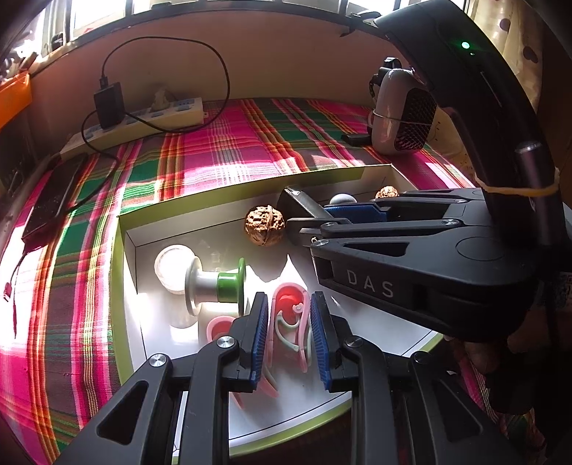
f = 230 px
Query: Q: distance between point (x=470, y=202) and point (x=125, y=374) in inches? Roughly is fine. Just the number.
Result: 7
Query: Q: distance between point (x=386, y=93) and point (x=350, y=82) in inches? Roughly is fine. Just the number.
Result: 10
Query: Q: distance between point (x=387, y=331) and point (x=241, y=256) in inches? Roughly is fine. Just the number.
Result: 4
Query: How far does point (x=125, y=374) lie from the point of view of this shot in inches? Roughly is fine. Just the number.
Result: 3
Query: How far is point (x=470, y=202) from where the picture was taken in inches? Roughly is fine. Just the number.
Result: 3
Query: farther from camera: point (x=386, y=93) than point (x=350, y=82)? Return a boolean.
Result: false
